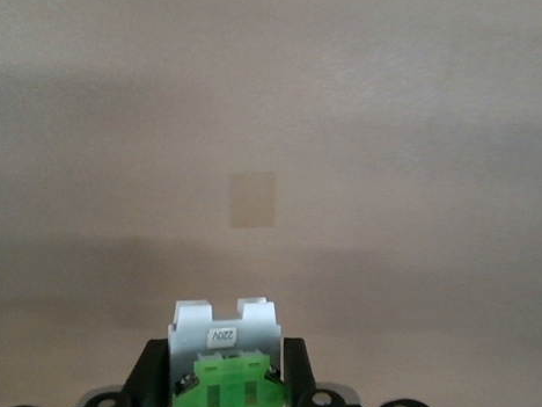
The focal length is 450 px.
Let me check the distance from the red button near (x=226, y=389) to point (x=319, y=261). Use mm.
Roughly 114 millimeters.

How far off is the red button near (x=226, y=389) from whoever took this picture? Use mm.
Roughly 140 millimeters.

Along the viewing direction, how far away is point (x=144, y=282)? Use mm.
Roughly 232 millimeters.

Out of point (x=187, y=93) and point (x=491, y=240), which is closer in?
Point (x=187, y=93).

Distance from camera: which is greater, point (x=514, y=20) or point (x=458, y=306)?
Point (x=458, y=306).

